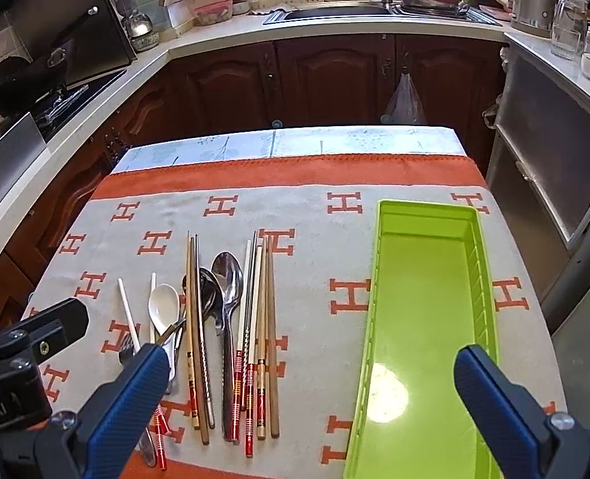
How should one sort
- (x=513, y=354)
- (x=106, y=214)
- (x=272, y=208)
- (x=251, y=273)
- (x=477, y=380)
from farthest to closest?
(x=106, y=214)
(x=272, y=208)
(x=251, y=273)
(x=513, y=354)
(x=477, y=380)

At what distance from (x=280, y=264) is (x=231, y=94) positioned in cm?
85.3

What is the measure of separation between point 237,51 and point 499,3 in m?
1.03

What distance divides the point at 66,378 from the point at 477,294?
466 mm

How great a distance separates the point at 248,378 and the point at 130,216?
33.8cm

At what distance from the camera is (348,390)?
0.28 meters

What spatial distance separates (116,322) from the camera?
36.7 centimetres

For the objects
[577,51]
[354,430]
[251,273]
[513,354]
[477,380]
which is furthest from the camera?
[577,51]

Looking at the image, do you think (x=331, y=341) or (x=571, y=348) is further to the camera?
(x=571, y=348)

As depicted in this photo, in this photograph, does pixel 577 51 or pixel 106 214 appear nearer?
pixel 106 214

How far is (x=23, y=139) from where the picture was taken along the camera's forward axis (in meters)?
0.50

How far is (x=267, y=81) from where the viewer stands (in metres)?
1.01

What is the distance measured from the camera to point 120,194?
55.1cm

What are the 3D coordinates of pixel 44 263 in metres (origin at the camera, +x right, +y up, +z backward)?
(-0.479, -0.043, -0.533)

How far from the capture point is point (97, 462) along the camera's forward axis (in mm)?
62

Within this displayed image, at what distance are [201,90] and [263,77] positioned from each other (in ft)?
0.72

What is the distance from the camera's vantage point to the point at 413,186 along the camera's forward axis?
0.46 meters

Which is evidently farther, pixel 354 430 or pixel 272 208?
pixel 272 208

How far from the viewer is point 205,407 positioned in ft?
0.93

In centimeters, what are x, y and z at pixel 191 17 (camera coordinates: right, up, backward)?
(-42.4, 88.7, -113.3)

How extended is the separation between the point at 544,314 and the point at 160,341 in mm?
917

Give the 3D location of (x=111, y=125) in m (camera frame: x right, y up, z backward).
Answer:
(-0.449, 0.278, -0.727)

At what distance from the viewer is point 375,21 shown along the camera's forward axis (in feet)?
2.77
